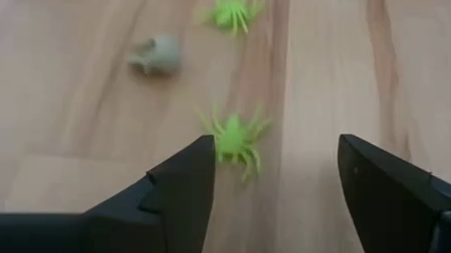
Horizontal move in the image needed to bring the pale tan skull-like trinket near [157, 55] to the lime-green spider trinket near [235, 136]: right.
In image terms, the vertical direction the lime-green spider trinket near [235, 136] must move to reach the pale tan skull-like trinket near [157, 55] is up.
